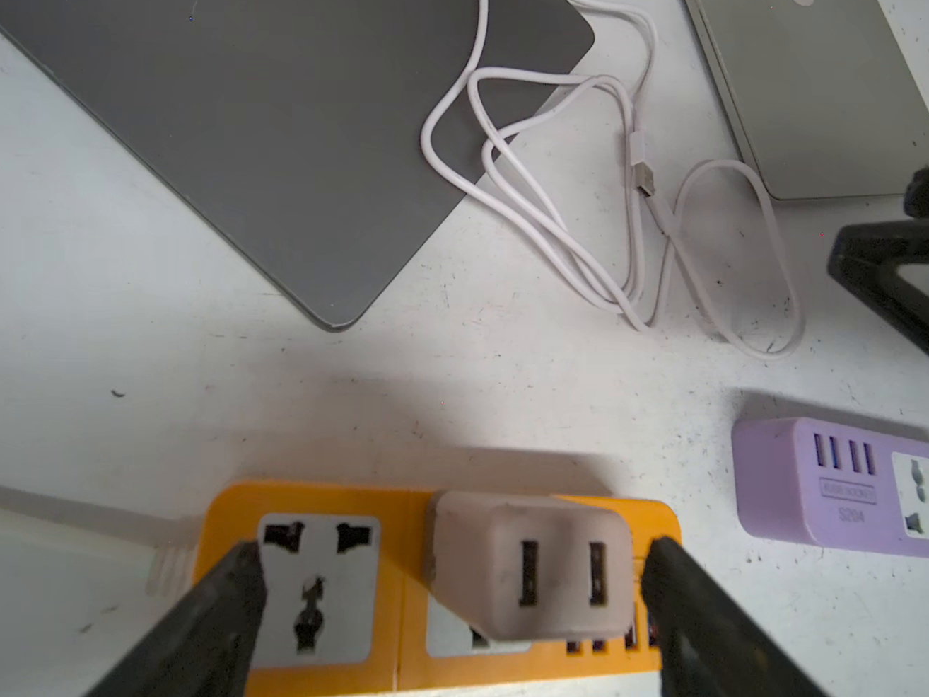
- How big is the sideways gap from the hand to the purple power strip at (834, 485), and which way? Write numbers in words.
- one hundred sixty-five millimetres to the right
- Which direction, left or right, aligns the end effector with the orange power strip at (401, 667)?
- left
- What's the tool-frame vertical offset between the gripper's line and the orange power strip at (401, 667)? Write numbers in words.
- fifty-six millimetres down
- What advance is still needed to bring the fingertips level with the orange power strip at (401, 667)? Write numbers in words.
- eleven millimetres
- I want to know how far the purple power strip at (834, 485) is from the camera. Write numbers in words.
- two hundred two millimetres
